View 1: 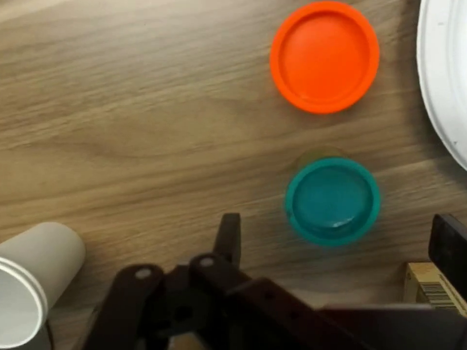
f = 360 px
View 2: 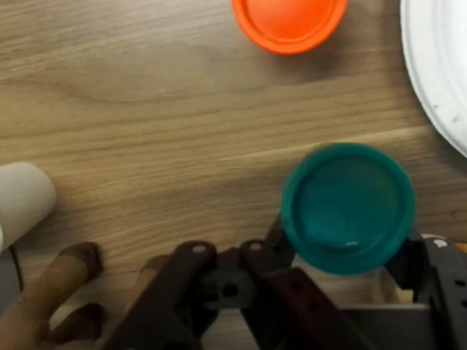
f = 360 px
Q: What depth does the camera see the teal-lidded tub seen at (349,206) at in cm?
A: about 14.1 cm
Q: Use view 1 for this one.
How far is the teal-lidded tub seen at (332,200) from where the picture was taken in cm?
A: about 21.8 cm
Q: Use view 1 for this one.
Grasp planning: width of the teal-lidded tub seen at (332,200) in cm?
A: about 5.6 cm
